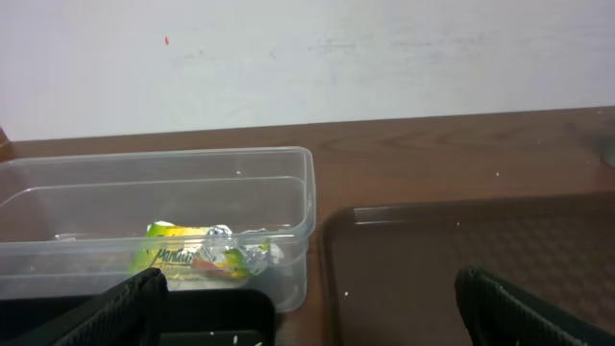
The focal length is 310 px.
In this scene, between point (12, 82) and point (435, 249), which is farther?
point (12, 82)

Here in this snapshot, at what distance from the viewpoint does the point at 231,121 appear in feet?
1.972

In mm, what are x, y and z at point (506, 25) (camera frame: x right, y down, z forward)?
(347, -261, 543)

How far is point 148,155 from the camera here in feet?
1.049

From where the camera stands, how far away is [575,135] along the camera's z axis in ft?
1.727

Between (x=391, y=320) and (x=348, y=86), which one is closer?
(x=391, y=320)

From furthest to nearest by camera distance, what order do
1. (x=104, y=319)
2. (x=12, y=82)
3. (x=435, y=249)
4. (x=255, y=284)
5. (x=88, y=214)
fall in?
(x=12, y=82), (x=88, y=214), (x=435, y=249), (x=255, y=284), (x=104, y=319)

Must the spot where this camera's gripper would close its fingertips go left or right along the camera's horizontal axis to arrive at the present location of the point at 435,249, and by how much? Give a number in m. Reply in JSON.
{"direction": "right", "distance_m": 0.132}

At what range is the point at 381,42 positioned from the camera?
544 mm

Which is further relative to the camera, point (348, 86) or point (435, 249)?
point (348, 86)

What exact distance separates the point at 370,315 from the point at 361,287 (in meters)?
0.028

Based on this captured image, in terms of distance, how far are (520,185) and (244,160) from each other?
1.186 feet

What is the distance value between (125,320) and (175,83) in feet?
1.824

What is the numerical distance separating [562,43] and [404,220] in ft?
1.641

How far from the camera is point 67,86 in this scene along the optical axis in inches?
21.65

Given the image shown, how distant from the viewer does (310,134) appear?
0.576 metres

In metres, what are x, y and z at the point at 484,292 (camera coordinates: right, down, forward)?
(0.045, 0.030, 0.079)

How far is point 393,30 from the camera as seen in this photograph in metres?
0.536

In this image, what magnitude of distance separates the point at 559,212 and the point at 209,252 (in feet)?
1.272

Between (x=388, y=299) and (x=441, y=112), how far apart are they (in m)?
0.458

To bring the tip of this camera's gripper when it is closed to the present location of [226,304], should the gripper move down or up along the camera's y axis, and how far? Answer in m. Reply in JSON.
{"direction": "down", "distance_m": 0.069}

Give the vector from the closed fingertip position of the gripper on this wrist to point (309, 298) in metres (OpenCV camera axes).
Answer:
(0.001, 0.079, 0.186)

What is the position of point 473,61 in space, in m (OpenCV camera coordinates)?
(0.301, -0.208, 0.570)

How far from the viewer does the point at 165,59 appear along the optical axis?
538 millimetres

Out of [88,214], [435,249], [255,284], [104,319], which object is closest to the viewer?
[104,319]

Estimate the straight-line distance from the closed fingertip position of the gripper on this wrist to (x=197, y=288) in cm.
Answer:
18.4

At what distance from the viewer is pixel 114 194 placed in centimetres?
33.9
